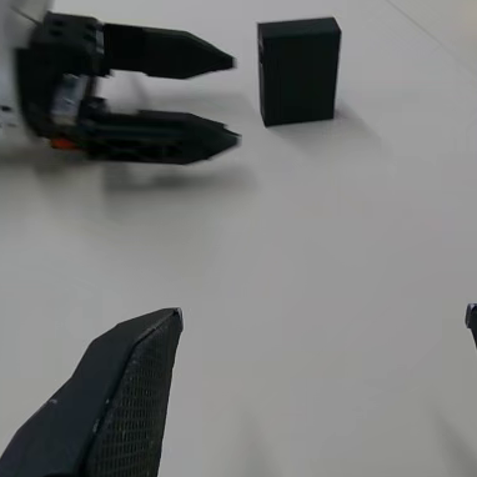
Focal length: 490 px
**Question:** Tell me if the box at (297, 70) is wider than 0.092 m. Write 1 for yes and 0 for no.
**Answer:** 0

